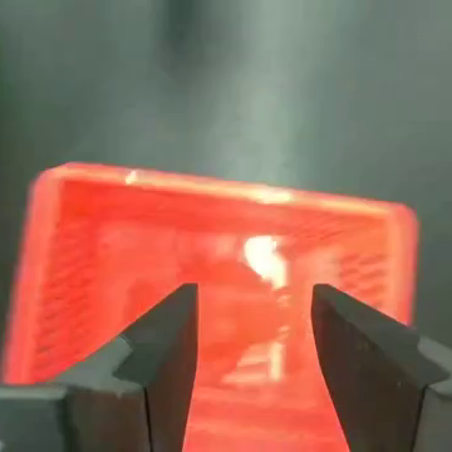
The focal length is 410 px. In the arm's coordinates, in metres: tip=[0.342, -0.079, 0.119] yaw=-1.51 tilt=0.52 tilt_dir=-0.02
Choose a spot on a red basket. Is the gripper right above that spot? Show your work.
Red basket: at (216, 237)
Where the gripper would land: (228, 300)
Error right in the image ~ -0.007 m
Error up in the image ~ 0.035 m
Image right, in the arm's axes = (cos(yaw), sin(yaw)) = (cos(-1.51), sin(-1.51)) = (0.061, -0.998)
Image up, in the arm's axes = (-sin(yaw), cos(yaw)) = (0.998, 0.061)
Move = error right * image right + error up * image up = -0.007 * (0.061, -0.998) + 0.035 * (0.998, 0.061) = (0.035, 0.009) m
New position = tip + move = (0.342, -0.079) + (0.035, 0.009) = (0.377, -0.070) m
Length of the move = sqrt(0.035**2 + 0.009**2) = 0.036 m
Lined up (within 0.02 m)? 0.036 >= 0.02, so no
